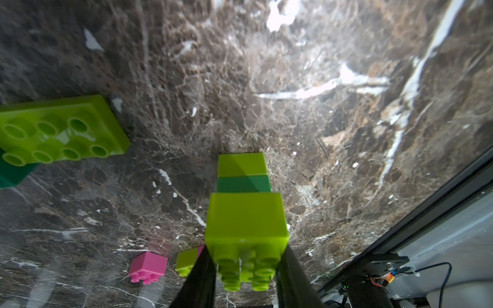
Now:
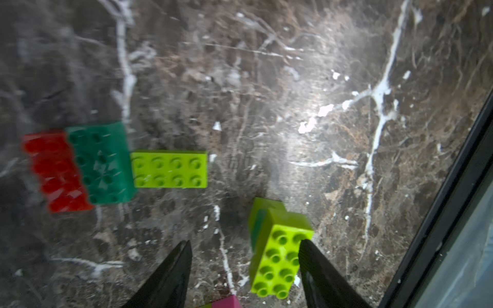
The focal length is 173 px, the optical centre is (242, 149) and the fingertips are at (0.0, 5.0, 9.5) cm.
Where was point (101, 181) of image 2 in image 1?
out of view
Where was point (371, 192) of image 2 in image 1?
[403, 128]
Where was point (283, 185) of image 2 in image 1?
[252, 134]
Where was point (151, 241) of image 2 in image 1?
[102, 210]
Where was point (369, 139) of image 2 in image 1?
[430, 25]
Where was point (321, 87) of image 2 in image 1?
out of view
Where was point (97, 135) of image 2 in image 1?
out of view
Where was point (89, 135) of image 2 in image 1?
out of view
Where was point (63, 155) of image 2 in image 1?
out of view
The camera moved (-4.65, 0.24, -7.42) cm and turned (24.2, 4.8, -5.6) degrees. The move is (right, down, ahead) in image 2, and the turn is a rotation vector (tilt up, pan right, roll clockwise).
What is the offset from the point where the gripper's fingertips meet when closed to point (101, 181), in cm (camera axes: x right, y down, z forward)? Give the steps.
Same point in image 1: out of view, so can't triangulate
Depth by eye ≈ 14.1 cm
Right of the camera ≈ -11.5 cm
Down from the camera ≈ 2.4 cm
Offset = (right, down, depth) − fingertips = (-11.5, 2.4, 14.1) − (0.0, 5.0, 9.5) = (-11.5, -2.6, 4.6) cm
Would the fingertips close on that exact spot? no
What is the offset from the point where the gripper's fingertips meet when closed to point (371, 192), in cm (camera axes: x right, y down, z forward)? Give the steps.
Same point in image 1: (403, 128)
Lens distortion: small, but non-square pixels can throw off triangulation
Depth by eye ≈ 19.1 cm
Right of the camera ≈ 14.3 cm
Down from the camera ≈ 4.5 cm
Offset = (right, down, depth) − fingertips = (14.3, 4.5, 19.1) − (0.0, 5.0, 9.5) = (14.3, -0.5, 9.6) cm
Would the fingertips close on that exact spot? no
